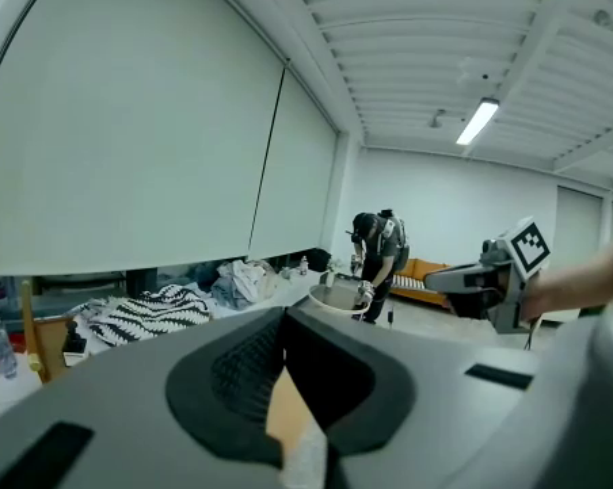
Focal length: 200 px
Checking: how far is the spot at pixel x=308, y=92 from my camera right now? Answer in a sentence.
The picture puts the spot at pixel x=308, y=92 at a depth of 1.97 meters.

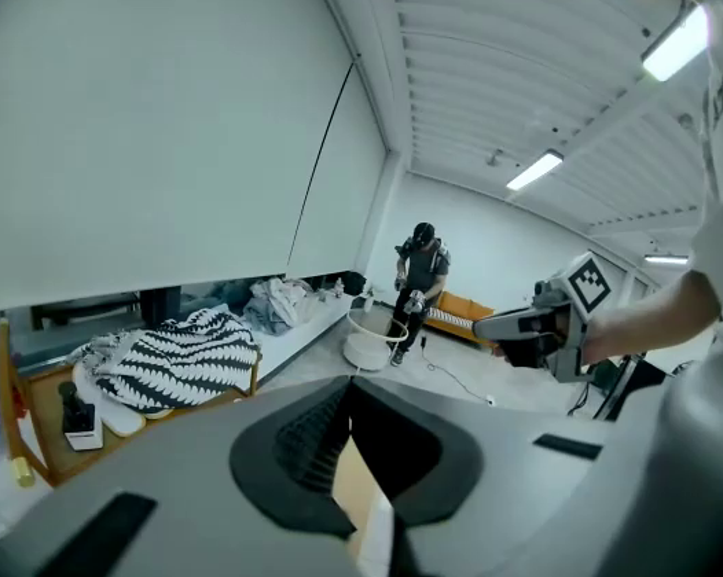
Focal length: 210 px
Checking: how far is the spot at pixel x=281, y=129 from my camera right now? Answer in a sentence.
The picture puts the spot at pixel x=281, y=129 at a depth of 0.91 meters.

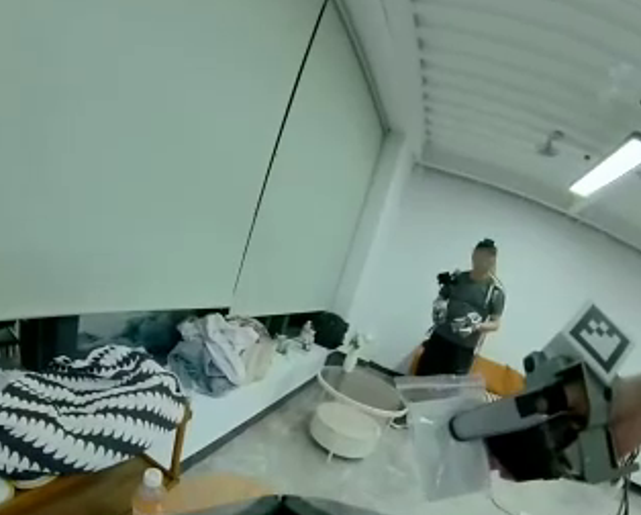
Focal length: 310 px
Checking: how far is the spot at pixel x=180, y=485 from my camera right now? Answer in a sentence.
The picture puts the spot at pixel x=180, y=485 at a depth of 0.59 meters.

